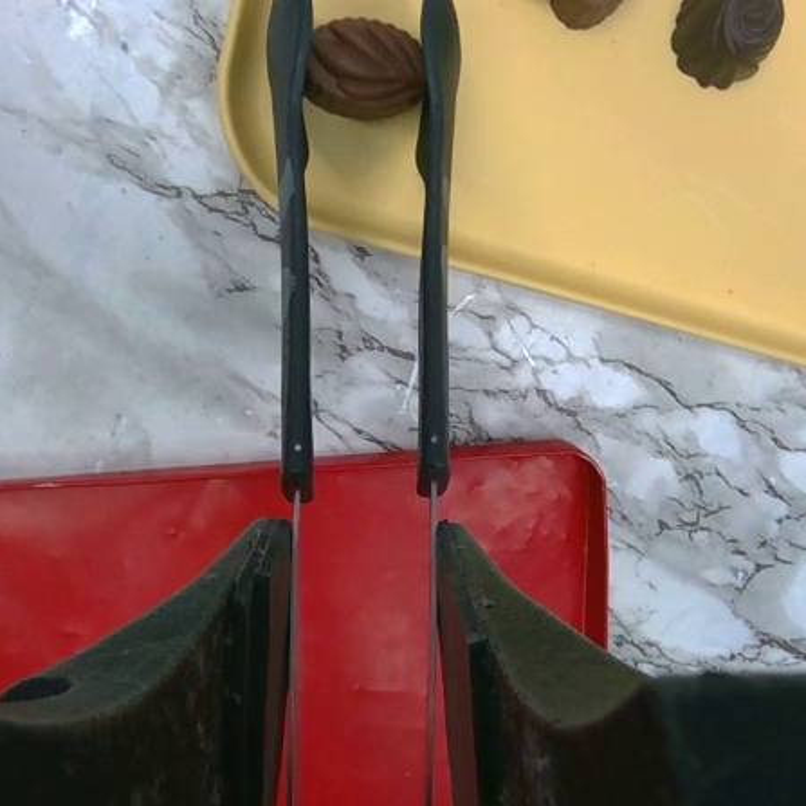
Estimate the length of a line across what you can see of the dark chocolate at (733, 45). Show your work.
Physical span: about 2.7 cm
Opposite edges: (671, 45), (774, 45)
Apparent span = 774 - 671 = 103 px
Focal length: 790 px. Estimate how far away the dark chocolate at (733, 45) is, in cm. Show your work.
Distance = focal length * physical span / apparent span = 790 * 2.7 / 103 = 20.7 cm
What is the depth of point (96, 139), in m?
0.207
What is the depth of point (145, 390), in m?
0.226
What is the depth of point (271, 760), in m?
0.114
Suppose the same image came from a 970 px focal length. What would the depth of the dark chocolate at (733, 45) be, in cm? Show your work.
Distance = focal length * physical span / apparent span = 970 * 2.7 / 103 = 25.4 cm
